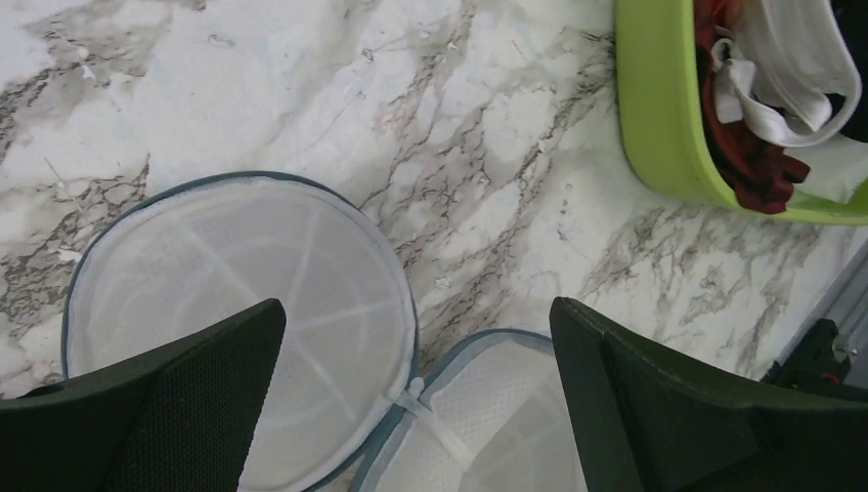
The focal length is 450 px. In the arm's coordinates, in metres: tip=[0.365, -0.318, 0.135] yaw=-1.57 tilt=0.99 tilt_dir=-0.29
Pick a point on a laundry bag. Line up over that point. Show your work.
Laundry bag: at (245, 238)
Going straight down, the gripper lands at: (342, 293)
Offset right in the picture ≈ -0.051 m
Offset up in the picture ≈ 0.029 m
Picture right, in the arm's axes = (cos(yaw), sin(yaw)) = (cos(-1.57), sin(-1.57)) = (0.001, -1.000)
Picture up, in the arm's axes = (-sin(yaw), cos(yaw)) = (1.000, 0.001)
Move = offset right × picture right + offset up × picture up = -0.051 × (0.001, -1.000) + 0.029 × (1.000, 0.001) = (0.029, 0.051) m
New position = tip + move = (0.365, -0.318) + (0.029, 0.051) = (0.394, -0.267) m
Length of the move = √(0.029² + 0.051²) = 0.059 m
Lined up before the move (within 0.02 m)? 0.059 ≥ 0.02, so no
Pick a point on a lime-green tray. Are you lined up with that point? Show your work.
Lime-green tray: at (658, 79)
Going straight down, the gripper lands at: (342, 293)
Offset right in the picture ≈ 0.190 m
Offset up in the picture ≈ 0.137 m
Picture right, in the arm's axes = (cos(yaw), sin(yaw)) = (cos(-1.57), sin(-1.57)) = (0.001, -1.000)
Picture up, in the arm's axes = (-sin(yaw), cos(yaw)) = (1.000, 0.001)
Move = offset right × picture right + offset up × picture up = 0.190 × (0.001, -1.000) + 0.137 × (1.000, 0.001) = (0.137, -0.190) m
New position = tip + move = (0.365, -0.318) + (0.137, -0.190) = (0.502, -0.508) m
Length of the move = √(0.137² + (-0.190)²) = 0.234 m
Lined up (within 0.02 m)? 0.234 ≥ 0.02, so no
